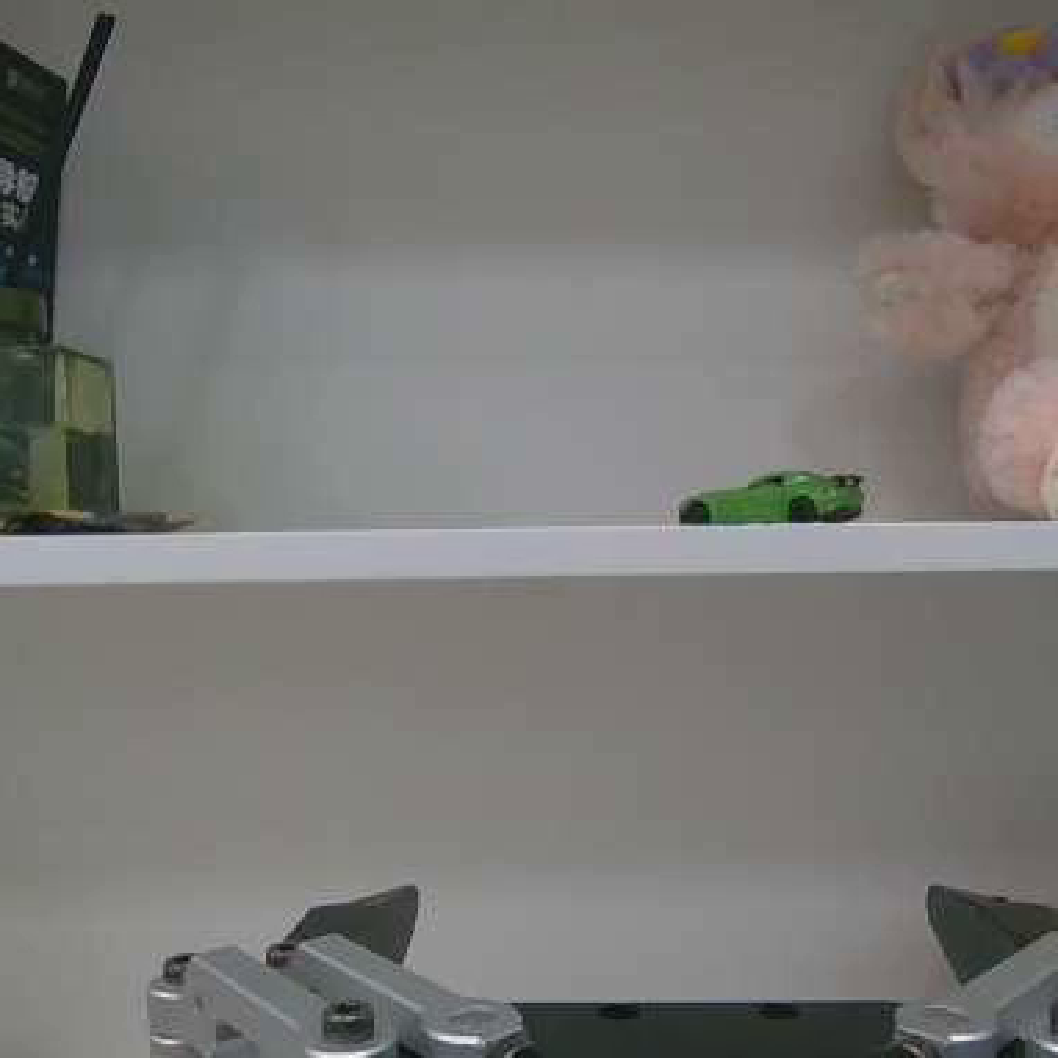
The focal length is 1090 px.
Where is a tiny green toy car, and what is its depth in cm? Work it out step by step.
Position in the image: (785, 497)
Opposite edges: (687, 500), (862, 495)
Span in pixels = √((862 − 687)² + (500 − 495)²) = 175 px
True span ≈ 7.5 cm
Depth = focal length × true span ÷ span in pixels = 1090 × 7.5 ÷ 175 = 46.7 cm
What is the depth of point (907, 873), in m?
0.664
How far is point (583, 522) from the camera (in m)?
0.635
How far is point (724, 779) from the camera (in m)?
0.653
